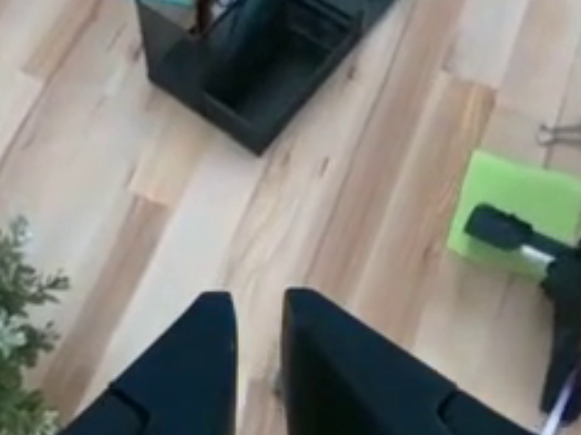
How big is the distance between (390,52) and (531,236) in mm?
176

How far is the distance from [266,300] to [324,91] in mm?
165

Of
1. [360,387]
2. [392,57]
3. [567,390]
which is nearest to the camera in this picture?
[360,387]

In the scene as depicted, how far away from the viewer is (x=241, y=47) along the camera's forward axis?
21.37 inches

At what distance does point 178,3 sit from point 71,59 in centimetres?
12.3

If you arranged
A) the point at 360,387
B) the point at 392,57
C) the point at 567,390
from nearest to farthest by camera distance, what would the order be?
the point at 360,387
the point at 567,390
the point at 392,57

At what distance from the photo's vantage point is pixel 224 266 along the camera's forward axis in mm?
526

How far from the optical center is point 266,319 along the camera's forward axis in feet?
1.686

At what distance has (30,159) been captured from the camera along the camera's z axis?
54.5 cm

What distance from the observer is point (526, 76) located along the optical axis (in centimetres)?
60.0

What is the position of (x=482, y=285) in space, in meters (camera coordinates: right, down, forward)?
(0.123, 0.044, 0.534)

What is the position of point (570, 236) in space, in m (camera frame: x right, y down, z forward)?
(0.183, 0.012, 0.548)

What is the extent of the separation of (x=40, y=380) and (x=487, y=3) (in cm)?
43.1

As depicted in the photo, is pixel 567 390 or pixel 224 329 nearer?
pixel 224 329

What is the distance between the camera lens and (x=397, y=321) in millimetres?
520

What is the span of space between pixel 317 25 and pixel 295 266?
0.182m

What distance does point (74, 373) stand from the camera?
490 millimetres

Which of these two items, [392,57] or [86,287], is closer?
[86,287]

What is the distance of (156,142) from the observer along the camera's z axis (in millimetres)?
558

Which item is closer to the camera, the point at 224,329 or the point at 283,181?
the point at 224,329

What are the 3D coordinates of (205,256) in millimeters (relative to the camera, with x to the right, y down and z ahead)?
(-58, 26, 528)

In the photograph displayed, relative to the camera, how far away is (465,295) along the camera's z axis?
0.531 meters
